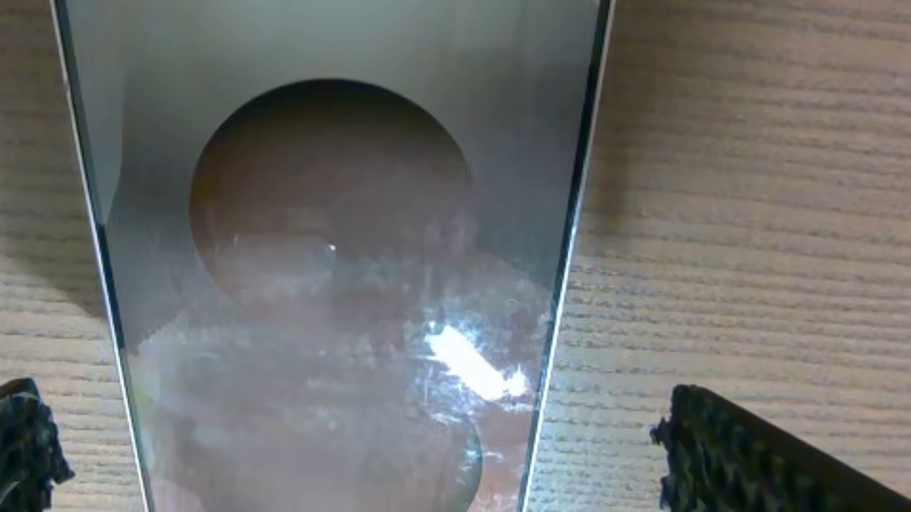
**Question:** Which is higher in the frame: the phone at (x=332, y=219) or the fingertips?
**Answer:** The phone at (x=332, y=219) is higher in the frame.

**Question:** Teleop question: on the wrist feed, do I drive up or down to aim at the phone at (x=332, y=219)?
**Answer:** Looks like up.

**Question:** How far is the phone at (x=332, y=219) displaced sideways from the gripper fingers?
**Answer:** 0.6 cm left.

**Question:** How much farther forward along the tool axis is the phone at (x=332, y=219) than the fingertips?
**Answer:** Looks like 1.7 cm.

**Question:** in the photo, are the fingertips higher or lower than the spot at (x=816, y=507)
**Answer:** In the photo, the fingertips appear higher than the spot at (x=816, y=507).

